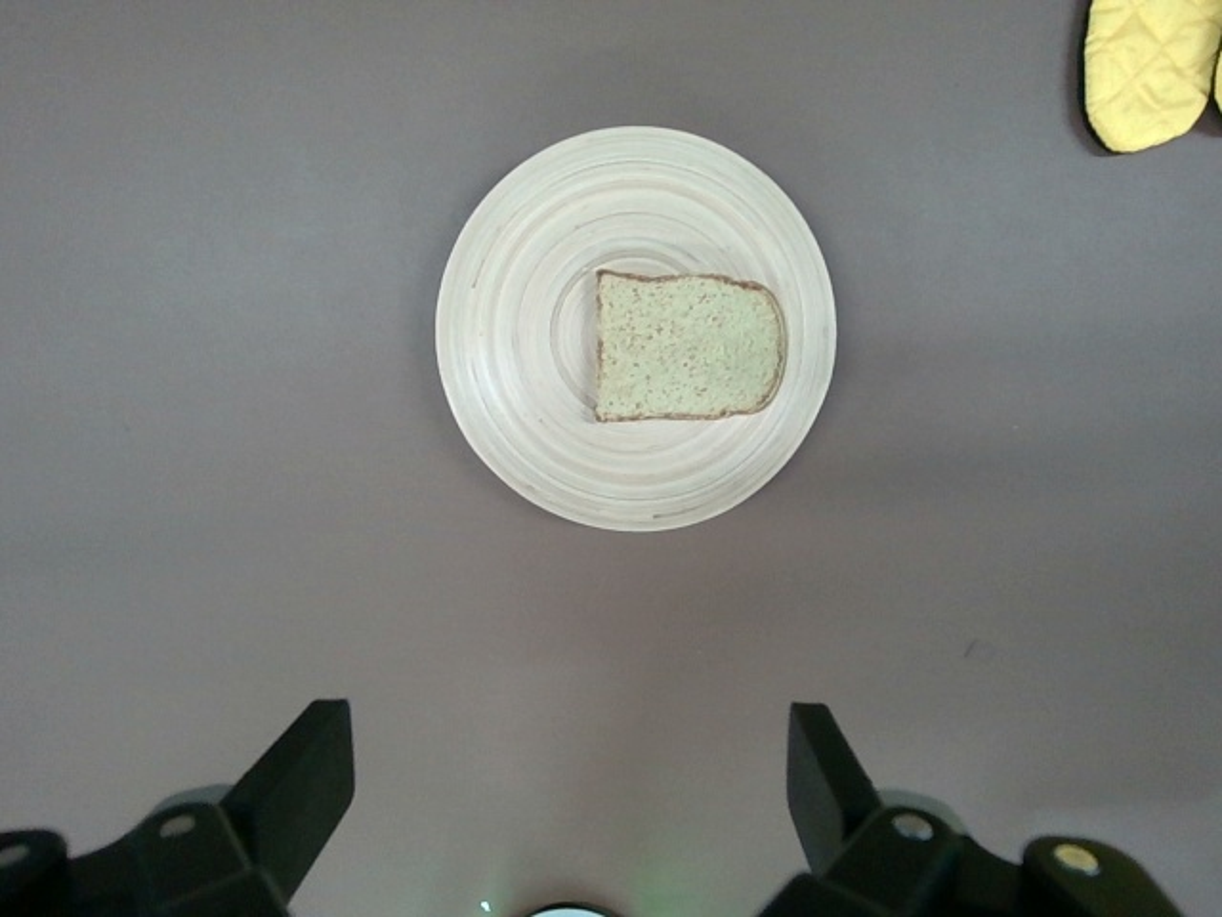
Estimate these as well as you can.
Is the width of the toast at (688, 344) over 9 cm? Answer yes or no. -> Yes.
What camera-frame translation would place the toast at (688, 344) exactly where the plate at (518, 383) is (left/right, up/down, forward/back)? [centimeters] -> left: 13.4, then down: 2.8, then forward: 1.7
